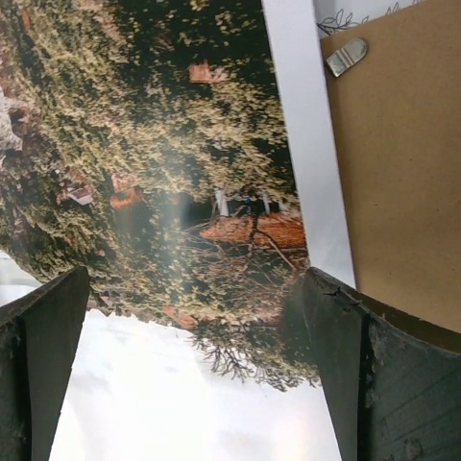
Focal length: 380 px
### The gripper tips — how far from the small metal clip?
4.0 inches

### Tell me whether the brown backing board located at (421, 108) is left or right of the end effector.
right

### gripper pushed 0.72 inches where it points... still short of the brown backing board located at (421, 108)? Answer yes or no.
yes

